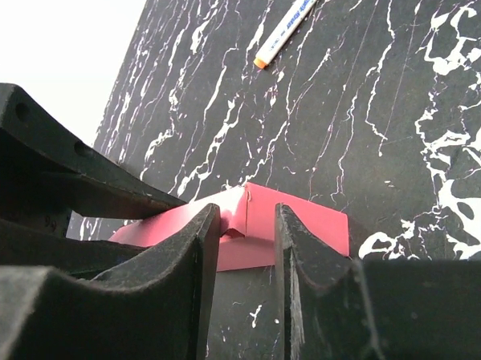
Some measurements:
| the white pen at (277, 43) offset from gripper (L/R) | 2.1 cm right |
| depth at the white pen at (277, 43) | 29.1 cm |
